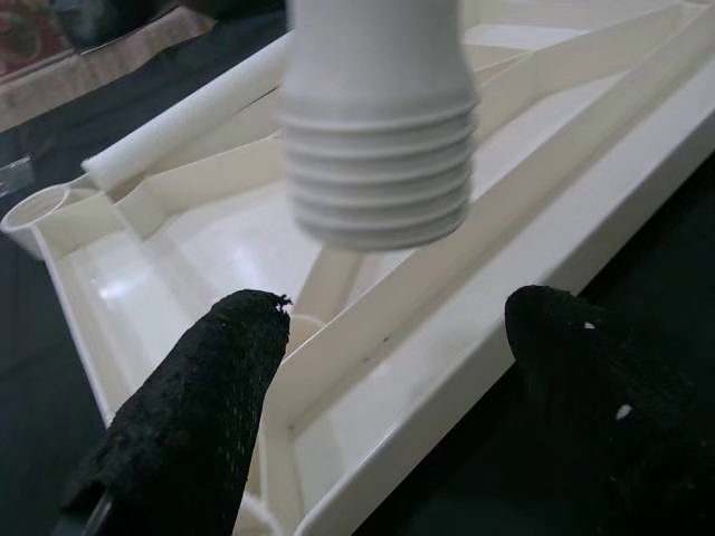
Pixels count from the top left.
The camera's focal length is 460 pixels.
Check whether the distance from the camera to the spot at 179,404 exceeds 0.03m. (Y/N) Y
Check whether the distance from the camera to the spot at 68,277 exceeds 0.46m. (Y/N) N
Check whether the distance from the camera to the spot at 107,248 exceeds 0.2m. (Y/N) Y
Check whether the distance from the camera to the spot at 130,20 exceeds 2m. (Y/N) N
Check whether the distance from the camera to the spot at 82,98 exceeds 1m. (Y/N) N
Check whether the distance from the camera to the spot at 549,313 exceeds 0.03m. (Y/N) Y
